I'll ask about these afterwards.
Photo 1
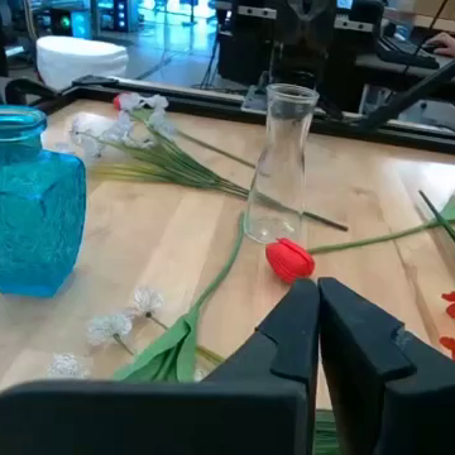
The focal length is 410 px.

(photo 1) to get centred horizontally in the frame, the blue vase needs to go right.
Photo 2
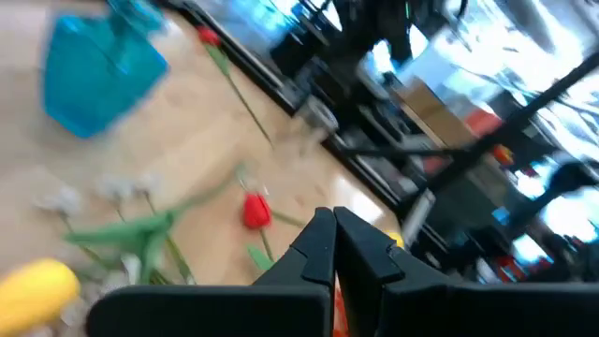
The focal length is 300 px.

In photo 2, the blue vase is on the left.
